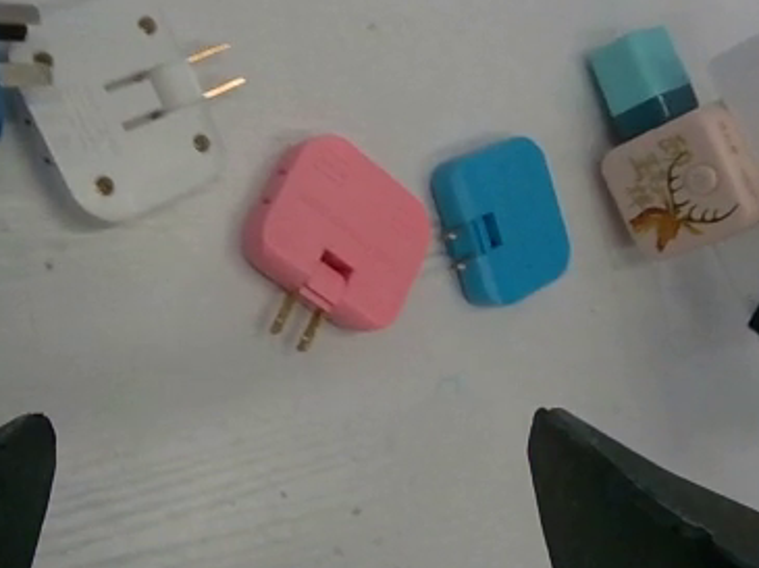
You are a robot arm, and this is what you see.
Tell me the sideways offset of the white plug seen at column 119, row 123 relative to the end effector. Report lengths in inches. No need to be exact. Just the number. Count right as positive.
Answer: -2
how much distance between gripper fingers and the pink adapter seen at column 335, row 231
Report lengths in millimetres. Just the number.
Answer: 147
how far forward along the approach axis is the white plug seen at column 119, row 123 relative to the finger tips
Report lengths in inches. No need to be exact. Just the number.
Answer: 5
